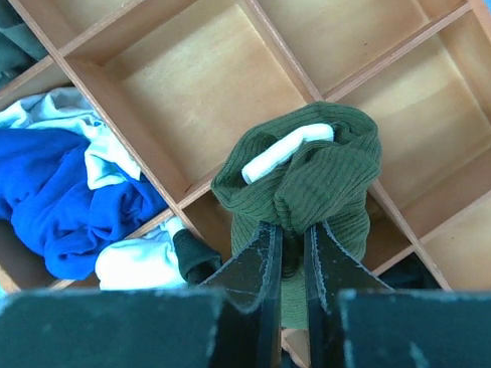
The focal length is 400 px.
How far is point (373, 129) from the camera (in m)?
0.134
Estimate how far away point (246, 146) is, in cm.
13.3
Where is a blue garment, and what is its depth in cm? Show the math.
Position in the image: (35, 189)
Endpoints: (19, 237), (84, 152)
Size in the image = sqrt((84 - 19)^2 + (237 - 152)^2) = 107 px
Real size: about 4.7 cm
Depth = focal length * real size / size in the image = 400 * 4.7 / 107 = 17.6 cm
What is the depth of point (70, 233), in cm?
18.1
